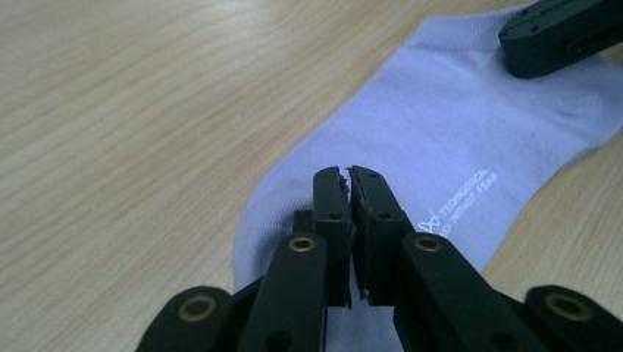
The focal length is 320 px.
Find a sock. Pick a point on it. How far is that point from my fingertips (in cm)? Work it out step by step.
Where the fingertips would meet: at (338, 197), depth ≈ 11.4 cm
Sock: at (467, 132), depth ≈ 12.6 cm
Ahead = object depth - fingertip depth = 12.6 - 11.4 = 1.2 cm
Right of the fingertips ≈ 5.2 cm
Down from the fingertips ≈ -2.5 cm
Straight-line distance = sqrt(ahead^2 + right^2 + down^2) = sqrt(1.2^2 + 5.2^2 + (-2.5)^2) = 5.9 cm
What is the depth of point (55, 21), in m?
0.165
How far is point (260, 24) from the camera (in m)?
0.170
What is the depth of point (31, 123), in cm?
13.8
